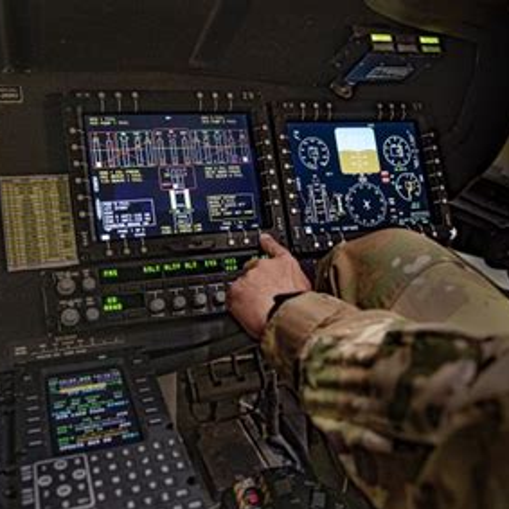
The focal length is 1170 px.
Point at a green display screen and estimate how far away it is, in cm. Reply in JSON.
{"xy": [173, 268], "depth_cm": 139.2}
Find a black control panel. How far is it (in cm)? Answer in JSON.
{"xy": [141, 292], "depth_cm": 137.1}
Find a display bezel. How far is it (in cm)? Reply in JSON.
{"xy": [169, 108], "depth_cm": 143.0}
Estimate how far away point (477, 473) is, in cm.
85.0
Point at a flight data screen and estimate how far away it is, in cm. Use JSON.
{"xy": [171, 175], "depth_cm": 141.4}
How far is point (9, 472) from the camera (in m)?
1.114
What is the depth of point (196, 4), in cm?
131.9
